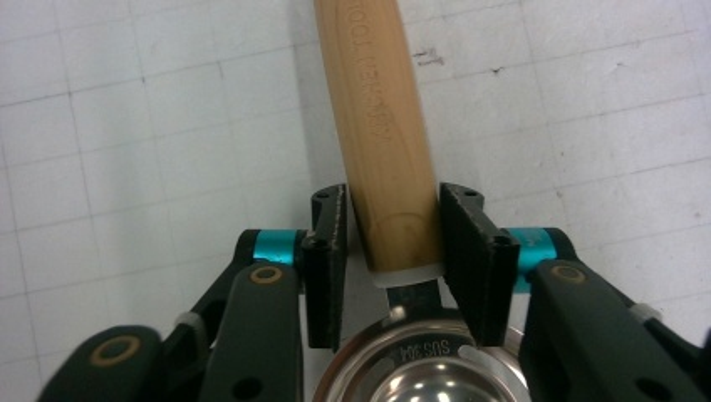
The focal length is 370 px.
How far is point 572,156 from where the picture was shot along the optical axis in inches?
4.36

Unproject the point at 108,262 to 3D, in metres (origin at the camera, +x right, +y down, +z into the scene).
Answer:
(-0.077, 0.019, 0.113)

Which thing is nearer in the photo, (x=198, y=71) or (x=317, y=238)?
(x=317, y=238)

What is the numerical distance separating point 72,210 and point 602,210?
0.164 meters

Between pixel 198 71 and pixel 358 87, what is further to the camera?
pixel 198 71

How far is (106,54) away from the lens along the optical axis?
0.374 feet

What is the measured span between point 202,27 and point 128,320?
0.094m

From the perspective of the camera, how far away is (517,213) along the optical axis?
111mm

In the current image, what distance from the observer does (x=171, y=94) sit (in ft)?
0.372

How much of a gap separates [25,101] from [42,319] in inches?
2.70

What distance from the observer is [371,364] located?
0.098 m

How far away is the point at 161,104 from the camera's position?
0.113m

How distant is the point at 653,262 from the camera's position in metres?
0.110

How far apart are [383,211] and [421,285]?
0.071 feet

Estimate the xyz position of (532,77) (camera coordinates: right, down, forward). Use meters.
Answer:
(0.055, -0.038, 0.112)

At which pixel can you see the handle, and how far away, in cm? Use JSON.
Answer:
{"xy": [386, 126], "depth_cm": 8.3}

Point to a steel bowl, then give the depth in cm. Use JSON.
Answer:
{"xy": [423, 374], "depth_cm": 9.4}

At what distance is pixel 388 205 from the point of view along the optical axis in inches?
3.20
